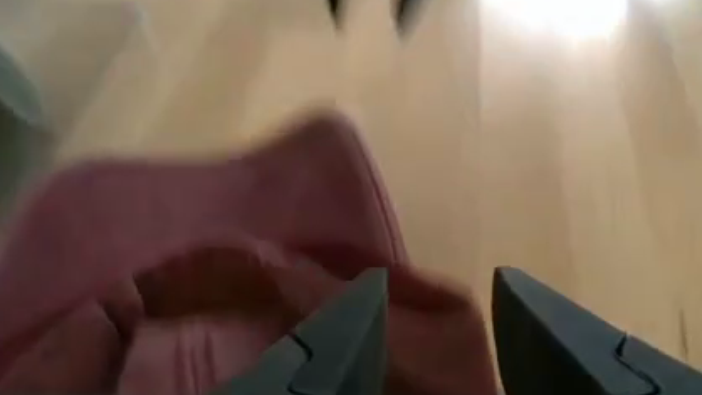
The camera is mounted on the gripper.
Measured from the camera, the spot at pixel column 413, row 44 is 39.1cm away.
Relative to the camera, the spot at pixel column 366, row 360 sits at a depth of 7.2cm.
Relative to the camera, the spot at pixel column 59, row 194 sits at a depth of 25.8cm.
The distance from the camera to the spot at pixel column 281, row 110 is 34.5cm.
